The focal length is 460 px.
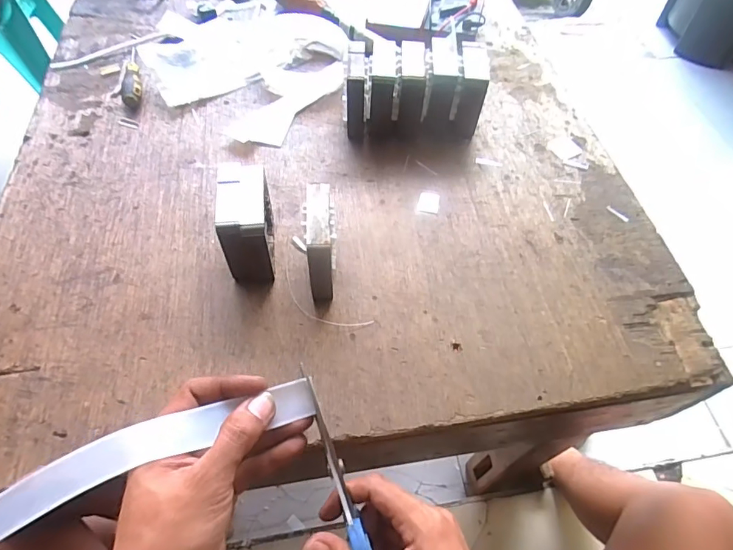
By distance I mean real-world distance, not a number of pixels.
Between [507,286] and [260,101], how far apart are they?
36.4 centimetres

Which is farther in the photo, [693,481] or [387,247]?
[693,481]

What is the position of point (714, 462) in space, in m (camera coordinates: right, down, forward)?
(0.625, 0.335, 0.806)

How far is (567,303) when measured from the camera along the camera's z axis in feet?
1.356

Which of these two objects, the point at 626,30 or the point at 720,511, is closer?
the point at 720,511

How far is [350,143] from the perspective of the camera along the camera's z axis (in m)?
0.519

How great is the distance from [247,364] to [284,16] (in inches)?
20.51

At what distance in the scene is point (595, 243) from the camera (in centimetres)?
45.4

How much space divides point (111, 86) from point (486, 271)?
49.2cm

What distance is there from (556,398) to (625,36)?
2.301m

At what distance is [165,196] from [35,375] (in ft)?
0.643

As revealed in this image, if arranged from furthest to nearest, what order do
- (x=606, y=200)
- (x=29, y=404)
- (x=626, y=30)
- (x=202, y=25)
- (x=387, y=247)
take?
(x=626, y=30) > (x=202, y=25) > (x=606, y=200) > (x=387, y=247) > (x=29, y=404)

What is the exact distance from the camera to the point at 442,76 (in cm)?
47.7

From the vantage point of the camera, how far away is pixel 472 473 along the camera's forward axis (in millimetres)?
918

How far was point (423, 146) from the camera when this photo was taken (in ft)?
1.722

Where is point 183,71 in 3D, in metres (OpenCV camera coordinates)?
(-0.220, -0.246, 0.558)

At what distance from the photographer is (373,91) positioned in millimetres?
482

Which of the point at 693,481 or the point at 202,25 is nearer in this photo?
the point at 202,25

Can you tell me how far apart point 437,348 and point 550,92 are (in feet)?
1.346

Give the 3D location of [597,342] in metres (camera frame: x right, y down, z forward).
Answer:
(0.200, 0.058, 0.391)

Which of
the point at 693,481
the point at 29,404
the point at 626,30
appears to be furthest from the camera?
the point at 626,30

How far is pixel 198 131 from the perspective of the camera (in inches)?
20.44

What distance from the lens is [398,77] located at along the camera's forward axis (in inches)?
18.65
